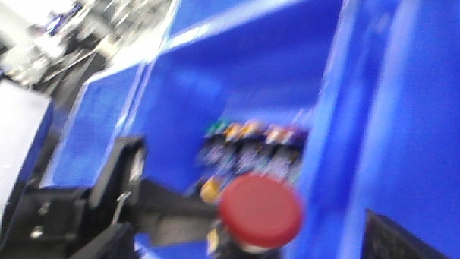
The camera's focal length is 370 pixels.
Input: fingertips—the red button distance?
A. 2.1 inches B. 3.2 inches C. 1.4 inches D. 4.7 inches
Output: C.
